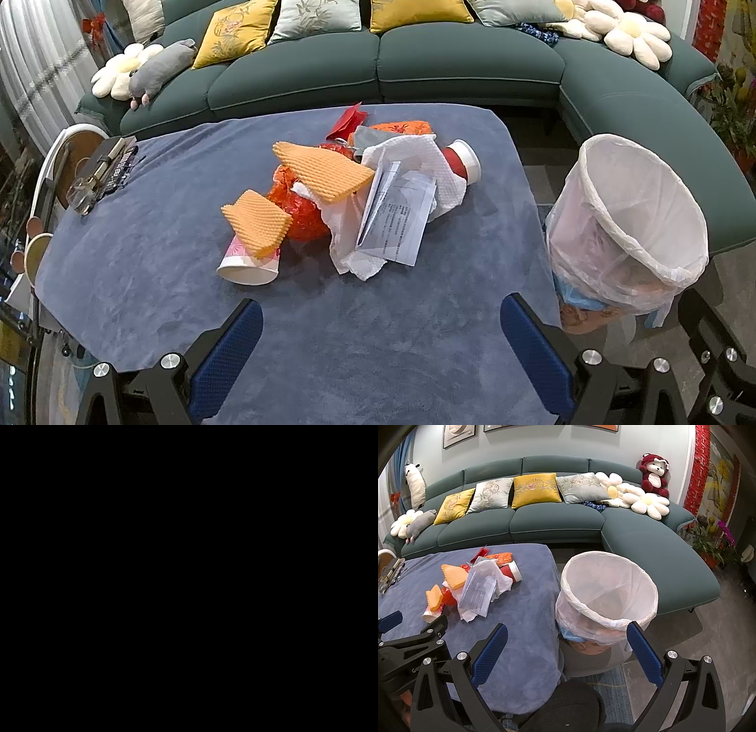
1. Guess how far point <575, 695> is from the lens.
It's roughly 23.0 cm from the lens.
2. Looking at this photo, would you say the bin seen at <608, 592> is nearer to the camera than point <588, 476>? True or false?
true
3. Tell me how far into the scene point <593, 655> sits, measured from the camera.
Its depth is about 43.2 cm.
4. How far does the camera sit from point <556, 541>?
The camera is 106.7 cm from point <556, 541>.
